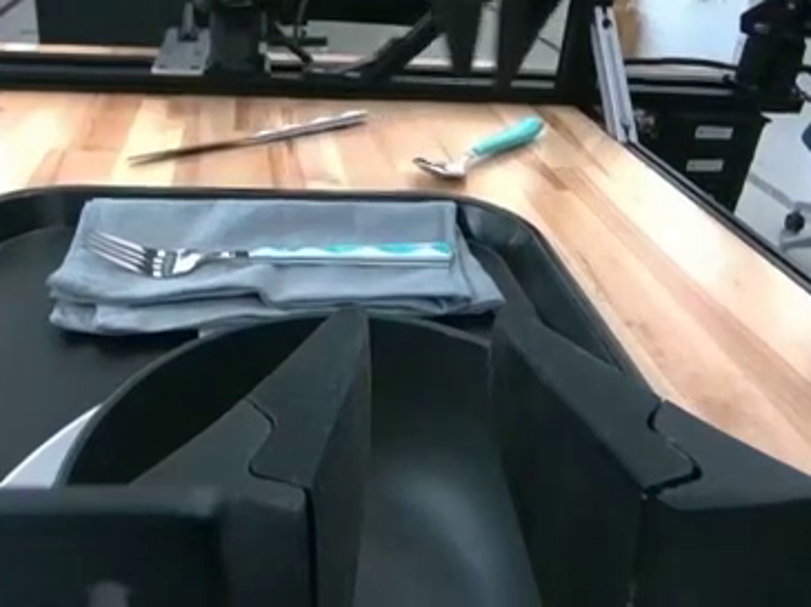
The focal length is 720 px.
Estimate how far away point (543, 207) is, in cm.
54.8
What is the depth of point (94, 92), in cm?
70.4
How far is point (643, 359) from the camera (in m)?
0.386
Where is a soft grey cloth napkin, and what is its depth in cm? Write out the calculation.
Position in the image: (274, 261)
Edge pixels: (58, 266), (476, 266)
Apparent span = 476 - 58 = 418 px
True span ≈ 23.6 cm
Distance from the camera = focal length × true span / apparent span = 720 × 23.6 / 418 = 40.7 cm
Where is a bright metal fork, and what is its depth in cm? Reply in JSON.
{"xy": [165, 259], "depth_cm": 40.8}
